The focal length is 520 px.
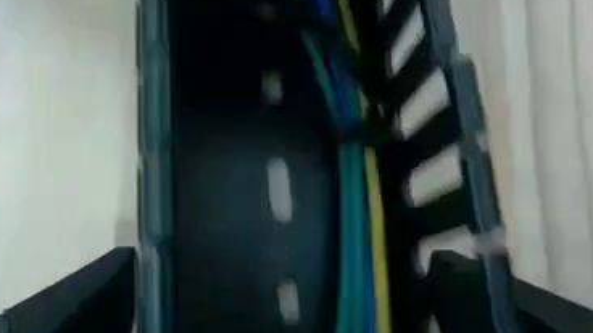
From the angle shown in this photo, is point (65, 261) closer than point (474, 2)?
Yes

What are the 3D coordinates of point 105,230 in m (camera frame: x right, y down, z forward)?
(-0.044, 0.015, 0.117)

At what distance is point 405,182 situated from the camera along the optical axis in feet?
0.376

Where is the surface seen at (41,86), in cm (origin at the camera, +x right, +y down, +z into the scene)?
(-6.3, -2.0, 12.3)

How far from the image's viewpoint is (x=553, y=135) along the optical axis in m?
0.141

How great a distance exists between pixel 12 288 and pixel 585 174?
14.2 centimetres

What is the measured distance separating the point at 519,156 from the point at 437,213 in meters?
0.047

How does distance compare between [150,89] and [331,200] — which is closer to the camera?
[150,89]

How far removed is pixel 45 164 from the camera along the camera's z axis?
0.118 metres

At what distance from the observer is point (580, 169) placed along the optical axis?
5.52 inches

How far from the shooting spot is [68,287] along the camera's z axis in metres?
0.081

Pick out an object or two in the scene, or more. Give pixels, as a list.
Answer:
- cables [355,256]

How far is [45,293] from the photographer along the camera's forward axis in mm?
78

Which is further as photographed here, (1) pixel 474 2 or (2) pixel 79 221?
(1) pixel 474 2

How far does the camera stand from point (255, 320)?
0.370 feet

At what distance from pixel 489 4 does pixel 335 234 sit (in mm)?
79

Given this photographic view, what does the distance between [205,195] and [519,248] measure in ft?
0.253

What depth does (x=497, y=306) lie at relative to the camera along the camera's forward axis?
86 mm
